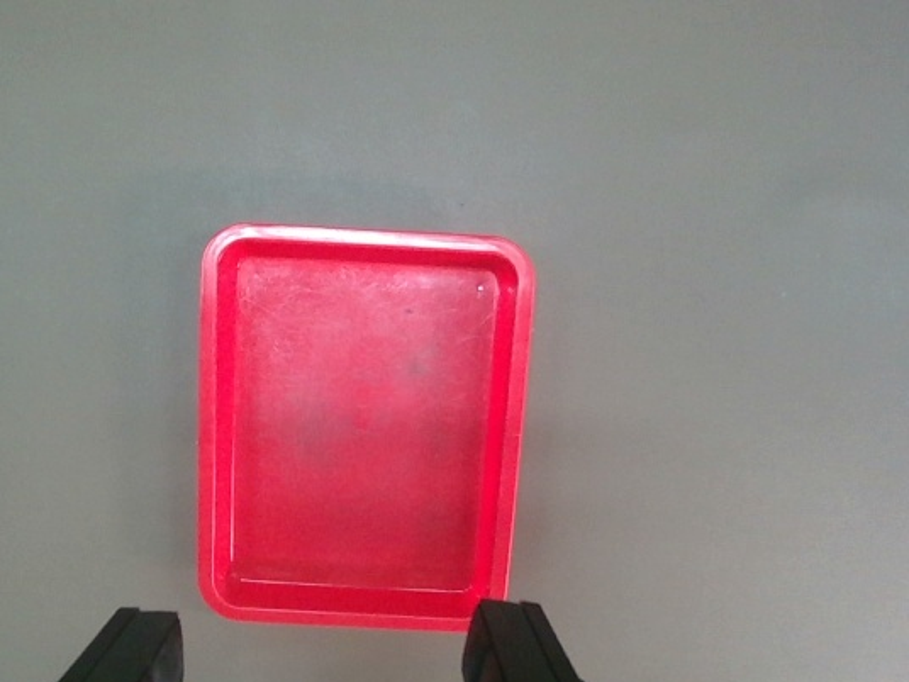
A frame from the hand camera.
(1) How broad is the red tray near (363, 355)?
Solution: About 10.3 inches
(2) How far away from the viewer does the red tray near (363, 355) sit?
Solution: About 21.9 inches
